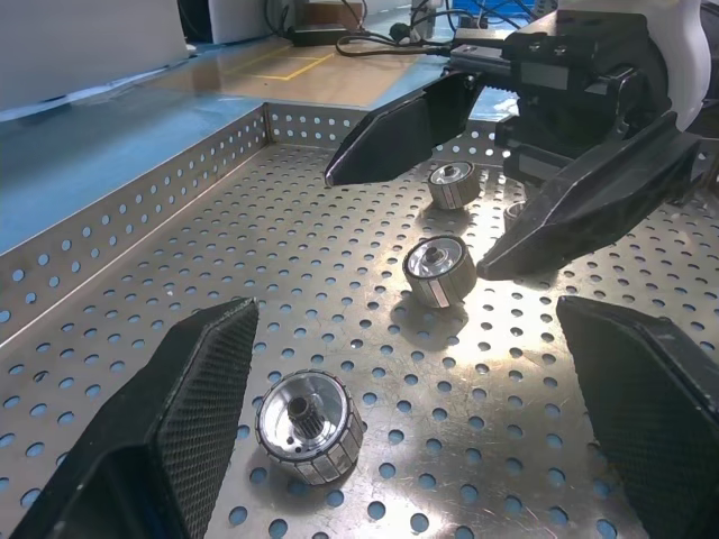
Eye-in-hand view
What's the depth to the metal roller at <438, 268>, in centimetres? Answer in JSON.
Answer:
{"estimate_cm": 22.5}
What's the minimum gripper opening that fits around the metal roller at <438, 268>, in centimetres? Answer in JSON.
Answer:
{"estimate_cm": 3.3}
